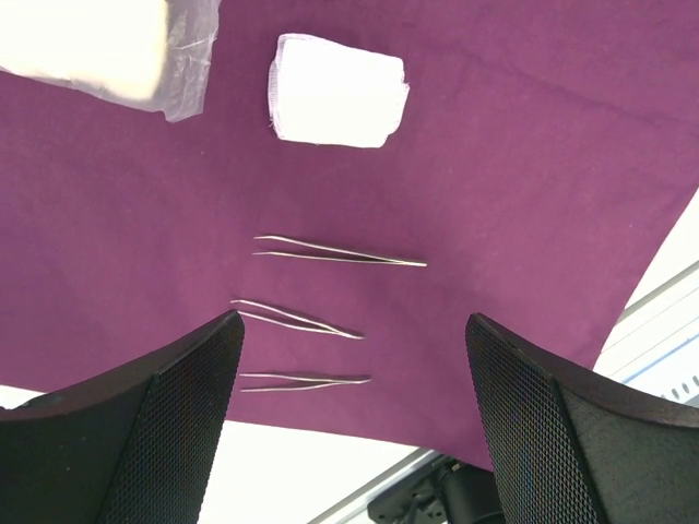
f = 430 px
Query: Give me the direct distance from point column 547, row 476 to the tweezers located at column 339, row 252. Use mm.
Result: A string stretched from point column 547, row 476 to the tweezers located at column 339, row 252 would measure 220 millimetres.
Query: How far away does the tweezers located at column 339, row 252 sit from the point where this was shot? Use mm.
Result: From the viewpoint of this photo, the tweezers located at column 339, row 252 is 295 millimetres away.
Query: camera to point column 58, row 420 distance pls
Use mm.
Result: Looking through the camera, point column 58, row 420 is about 60 millimetres away.
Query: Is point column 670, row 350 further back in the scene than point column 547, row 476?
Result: yes
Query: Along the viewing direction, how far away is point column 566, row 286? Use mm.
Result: The depth of point column 566, row 286 is 330 millimetres.
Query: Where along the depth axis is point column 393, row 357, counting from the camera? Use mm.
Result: Point column 393, row 357 lies at roughly 337 millimetres from the camera.
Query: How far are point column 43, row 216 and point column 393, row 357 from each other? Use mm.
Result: Measured point to point, point column 43, row 216 and point column 393, row 357 are 257 millimetres apart.
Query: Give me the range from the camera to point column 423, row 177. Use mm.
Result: From the lens, point column 423, row 177 is about 280 millimetres away.
